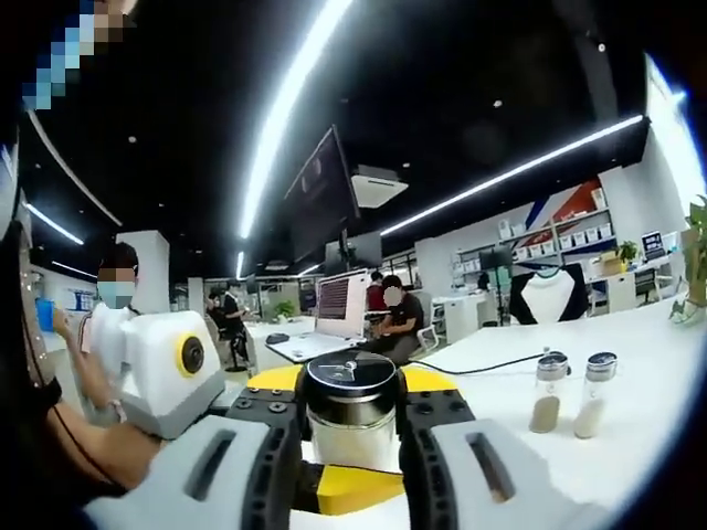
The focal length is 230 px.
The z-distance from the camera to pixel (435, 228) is 18.3 feet.
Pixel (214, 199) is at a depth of 10.0 feet.
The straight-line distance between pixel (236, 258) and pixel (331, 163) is 16.9 feet.
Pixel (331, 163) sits 2.3 feet from the camera.
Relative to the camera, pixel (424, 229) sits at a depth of 18.4 feet.
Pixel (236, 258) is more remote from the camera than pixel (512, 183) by 4.5 feet.
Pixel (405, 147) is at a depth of 8.3 feet.
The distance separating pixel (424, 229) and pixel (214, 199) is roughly 15.5 feet.
